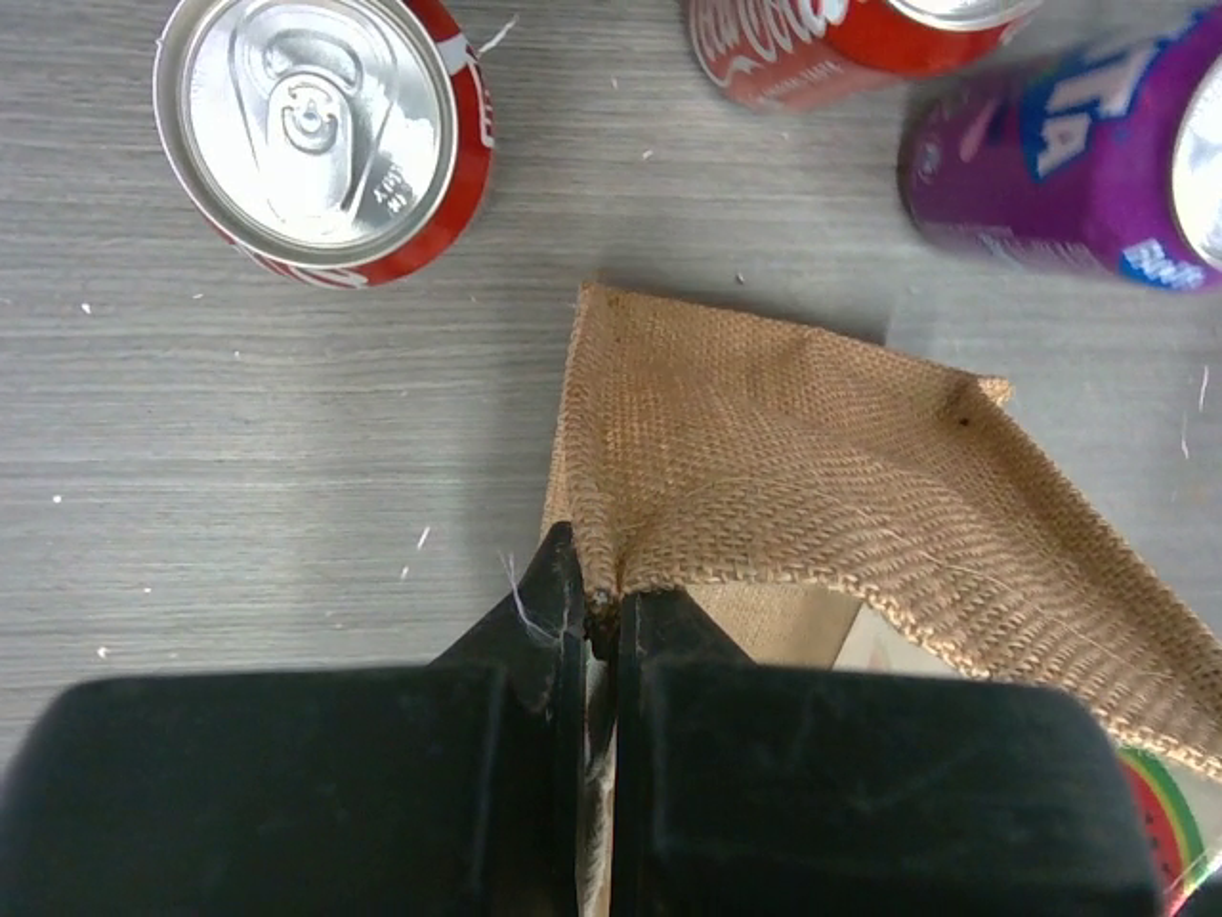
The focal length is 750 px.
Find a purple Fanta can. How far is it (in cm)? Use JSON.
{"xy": [1075, 161], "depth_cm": 17.9}
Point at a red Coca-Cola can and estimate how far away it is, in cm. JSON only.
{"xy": [795, 56], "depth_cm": 17.6}
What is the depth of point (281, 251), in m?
0.147
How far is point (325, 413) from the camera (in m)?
0.271
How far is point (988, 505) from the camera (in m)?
0.180
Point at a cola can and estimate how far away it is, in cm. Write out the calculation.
Position in the image: (325, 125)
Edges: (163, 144), (493, 144)
Size in the image = 493 - 163 = 330 px
Physical size ~ 6.2 cm
Depth = focal length * physical size / size in the image = 750 * 6.2 / 330 = 14.1 cm
